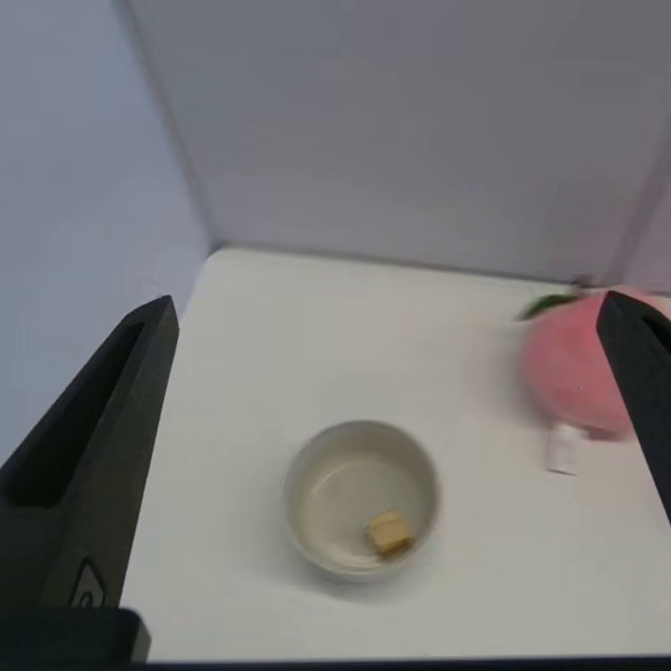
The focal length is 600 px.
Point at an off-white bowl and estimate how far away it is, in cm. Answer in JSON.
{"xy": [312, 472], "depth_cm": 46.8}
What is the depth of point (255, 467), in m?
0.505
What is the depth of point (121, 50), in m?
0.445
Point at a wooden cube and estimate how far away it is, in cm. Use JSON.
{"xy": [390, 532], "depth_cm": 44.2}
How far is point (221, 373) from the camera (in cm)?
56.2
